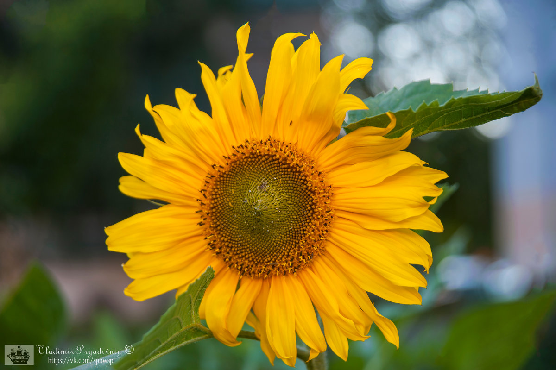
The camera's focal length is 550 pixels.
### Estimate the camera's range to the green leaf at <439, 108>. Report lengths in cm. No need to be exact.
28 cm

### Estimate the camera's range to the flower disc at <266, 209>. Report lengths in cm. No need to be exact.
33 cm

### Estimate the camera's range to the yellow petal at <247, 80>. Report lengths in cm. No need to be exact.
31 cm

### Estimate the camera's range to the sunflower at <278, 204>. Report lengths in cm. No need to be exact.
34 cm

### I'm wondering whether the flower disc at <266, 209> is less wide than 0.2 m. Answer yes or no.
yes

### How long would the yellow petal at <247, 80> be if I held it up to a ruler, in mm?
62 mm

